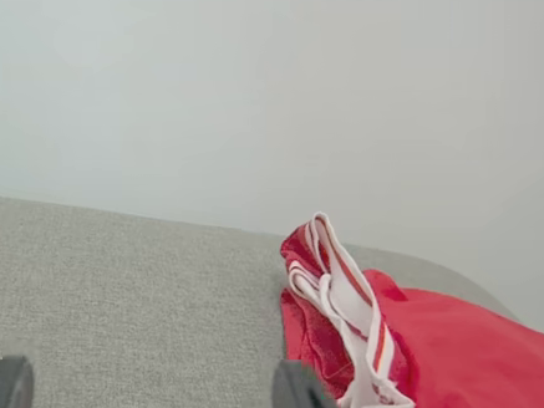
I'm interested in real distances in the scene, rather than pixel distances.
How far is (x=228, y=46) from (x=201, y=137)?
0.287ft

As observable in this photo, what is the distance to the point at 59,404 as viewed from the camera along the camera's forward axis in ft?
0.723

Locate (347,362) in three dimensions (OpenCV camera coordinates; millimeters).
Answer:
(33, 69, 269)

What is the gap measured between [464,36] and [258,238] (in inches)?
12.97

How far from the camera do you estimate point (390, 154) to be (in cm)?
66.3

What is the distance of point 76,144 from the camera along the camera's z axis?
590 mm

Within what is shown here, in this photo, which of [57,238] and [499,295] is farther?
[499,295]

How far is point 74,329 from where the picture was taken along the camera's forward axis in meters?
0.266

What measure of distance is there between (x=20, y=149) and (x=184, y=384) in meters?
0.408

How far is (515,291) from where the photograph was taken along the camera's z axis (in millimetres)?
770

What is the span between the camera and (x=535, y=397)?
289 millimetres

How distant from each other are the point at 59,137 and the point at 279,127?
0.215 metres

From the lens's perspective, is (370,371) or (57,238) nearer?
(370,371)

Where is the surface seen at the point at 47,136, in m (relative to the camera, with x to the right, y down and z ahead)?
(-0.216, -0.067, 0.581)

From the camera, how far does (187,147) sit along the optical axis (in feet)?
2.015

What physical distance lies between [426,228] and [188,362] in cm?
48.4

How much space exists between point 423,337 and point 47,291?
17.8 cm

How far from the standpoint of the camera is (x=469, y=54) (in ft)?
2.097

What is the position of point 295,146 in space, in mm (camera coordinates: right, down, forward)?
(21, -56, 638)

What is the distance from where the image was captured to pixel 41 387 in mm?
226

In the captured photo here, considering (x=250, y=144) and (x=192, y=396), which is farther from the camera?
(x=250, y=144)

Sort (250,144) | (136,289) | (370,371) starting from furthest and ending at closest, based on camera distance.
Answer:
(250,144)
(136,289)
(370,371)

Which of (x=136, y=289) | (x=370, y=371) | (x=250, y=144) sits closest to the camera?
(x=370, y=371)
